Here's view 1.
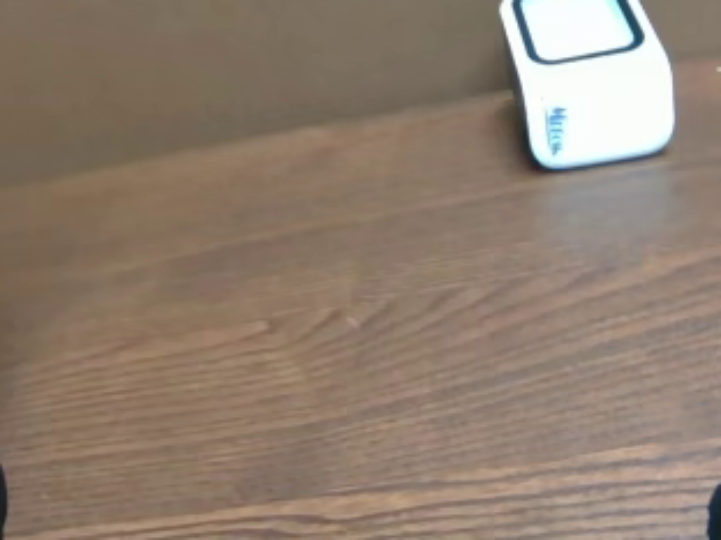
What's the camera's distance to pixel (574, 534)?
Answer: 0.275 m
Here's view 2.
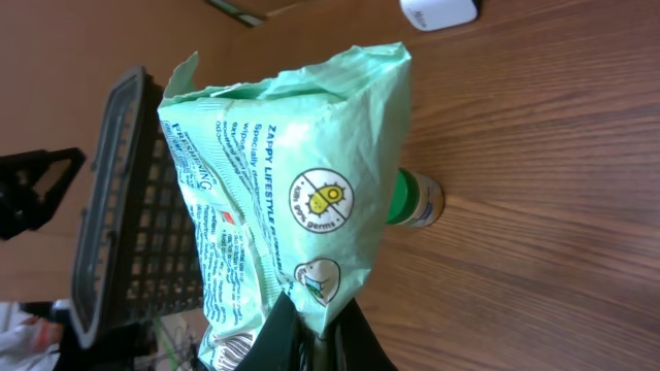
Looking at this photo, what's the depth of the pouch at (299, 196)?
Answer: 0.069 m
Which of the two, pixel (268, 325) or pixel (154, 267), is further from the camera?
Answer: pixel (154, 267)
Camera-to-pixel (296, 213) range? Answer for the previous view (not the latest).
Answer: 0.509 m
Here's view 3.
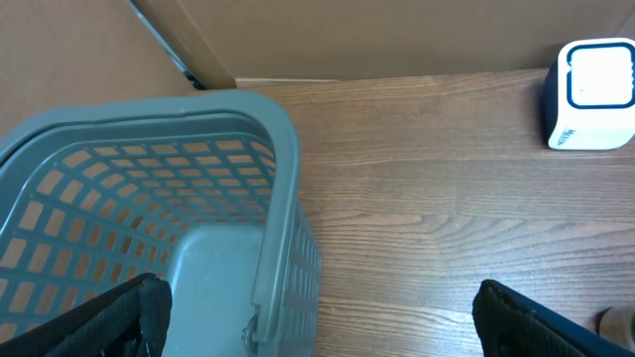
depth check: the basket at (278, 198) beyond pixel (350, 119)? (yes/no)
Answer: no
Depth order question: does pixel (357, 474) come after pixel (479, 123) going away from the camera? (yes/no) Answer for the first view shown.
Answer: no
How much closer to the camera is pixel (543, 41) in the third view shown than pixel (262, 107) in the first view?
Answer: 0.158 m
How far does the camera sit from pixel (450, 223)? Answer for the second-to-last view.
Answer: 0.401 m
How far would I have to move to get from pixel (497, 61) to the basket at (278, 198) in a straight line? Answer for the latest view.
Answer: 0.502 m
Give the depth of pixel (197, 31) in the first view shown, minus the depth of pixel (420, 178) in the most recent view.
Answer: 0.119 m
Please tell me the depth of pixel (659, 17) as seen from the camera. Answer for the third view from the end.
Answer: 0.580 m
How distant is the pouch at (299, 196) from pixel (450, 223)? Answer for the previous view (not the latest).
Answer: 0.368 m
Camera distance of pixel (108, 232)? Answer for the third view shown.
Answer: 0.388 m
